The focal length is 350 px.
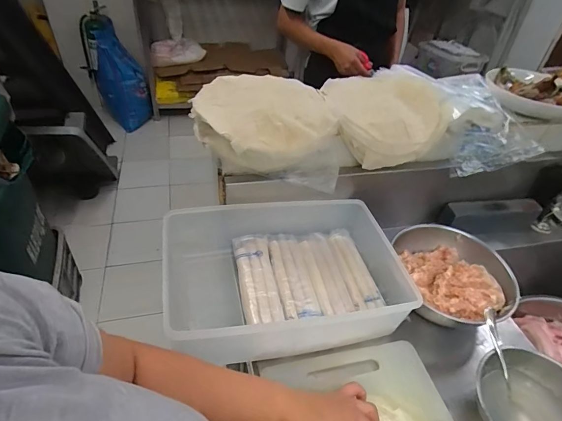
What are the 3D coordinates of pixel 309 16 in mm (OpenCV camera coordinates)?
(109, -754, 1376)

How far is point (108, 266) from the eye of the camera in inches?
70.74

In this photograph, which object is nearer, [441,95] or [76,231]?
[441,95]

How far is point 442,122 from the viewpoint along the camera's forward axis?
0.664 m

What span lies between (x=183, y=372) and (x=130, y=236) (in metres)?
1.743

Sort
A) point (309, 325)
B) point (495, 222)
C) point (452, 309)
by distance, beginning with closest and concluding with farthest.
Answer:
point (309, 325) → point (452, 309) → point (495, 222)

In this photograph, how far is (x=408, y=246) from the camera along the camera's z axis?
0.747 meters

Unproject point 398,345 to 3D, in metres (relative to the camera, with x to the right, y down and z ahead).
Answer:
(0.196, 0.226, 0.591)

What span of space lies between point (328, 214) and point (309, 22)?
3.296ft

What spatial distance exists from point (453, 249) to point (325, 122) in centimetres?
37.1

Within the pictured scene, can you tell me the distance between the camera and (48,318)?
0.795ft

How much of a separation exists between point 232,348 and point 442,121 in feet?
1.792

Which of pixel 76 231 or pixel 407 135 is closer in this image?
pixel 407 135

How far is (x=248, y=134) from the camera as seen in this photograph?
583mm

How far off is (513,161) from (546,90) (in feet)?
0.664

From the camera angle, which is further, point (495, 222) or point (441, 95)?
point (495, 222)

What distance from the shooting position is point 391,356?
577 millimetres

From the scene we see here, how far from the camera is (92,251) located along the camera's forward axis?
189.0 centimetres

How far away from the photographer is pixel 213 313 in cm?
59.8

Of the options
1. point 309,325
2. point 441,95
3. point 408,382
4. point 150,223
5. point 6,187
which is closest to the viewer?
point 309,325

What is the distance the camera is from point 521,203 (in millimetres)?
831

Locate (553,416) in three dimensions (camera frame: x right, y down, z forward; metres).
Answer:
(0.376, 0.285, 0.489)

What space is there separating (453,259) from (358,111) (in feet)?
1.154
